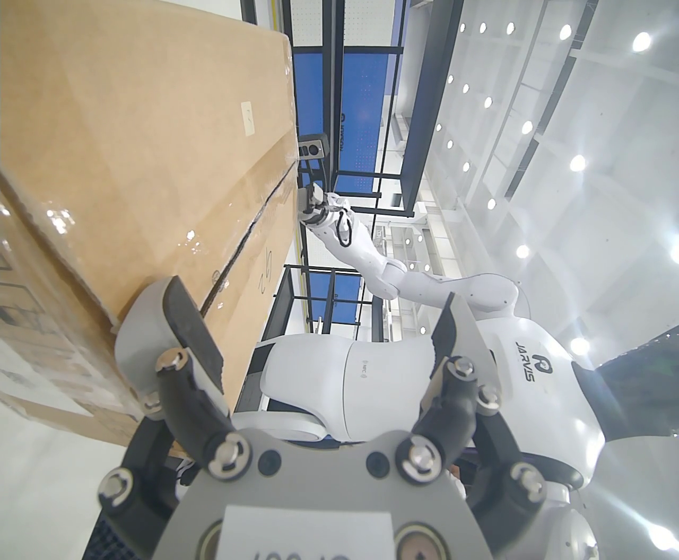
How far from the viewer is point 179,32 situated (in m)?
0.093

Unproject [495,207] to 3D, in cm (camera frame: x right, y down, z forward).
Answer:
(315.6, -141.9, 456.6)

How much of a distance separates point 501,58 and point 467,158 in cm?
167.6

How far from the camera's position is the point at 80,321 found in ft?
0.245

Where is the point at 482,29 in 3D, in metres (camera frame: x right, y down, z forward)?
(2.879, -4.634, 4.178)

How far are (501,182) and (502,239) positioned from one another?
101.6 centimetres

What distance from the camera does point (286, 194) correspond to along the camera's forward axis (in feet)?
0.981

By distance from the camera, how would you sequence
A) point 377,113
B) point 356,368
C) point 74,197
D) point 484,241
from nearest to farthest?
point 74,197 → point 356,368 → point 377,113 → point 484,241

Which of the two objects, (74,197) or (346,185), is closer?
(74,197)

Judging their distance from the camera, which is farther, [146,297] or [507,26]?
[507,26]

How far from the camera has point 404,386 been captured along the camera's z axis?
0.482 m

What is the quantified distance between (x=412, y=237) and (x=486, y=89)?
9.688 ft

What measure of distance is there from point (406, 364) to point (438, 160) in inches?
251.10

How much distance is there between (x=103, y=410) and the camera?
122 mm

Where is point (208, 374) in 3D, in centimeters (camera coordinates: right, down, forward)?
(-4.0, 3.1, 8.6)

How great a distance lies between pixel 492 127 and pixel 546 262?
2606mm

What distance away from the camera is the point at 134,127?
0.266 ft

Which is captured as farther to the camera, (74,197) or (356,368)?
(356,368)

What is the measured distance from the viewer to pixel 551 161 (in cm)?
373.3

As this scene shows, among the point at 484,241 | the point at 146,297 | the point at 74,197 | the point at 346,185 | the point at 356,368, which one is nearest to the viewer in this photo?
the point at 74,197

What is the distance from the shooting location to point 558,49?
328.1 centimetres

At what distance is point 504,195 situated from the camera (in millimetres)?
4437

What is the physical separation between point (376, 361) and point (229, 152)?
47.8 centimetres
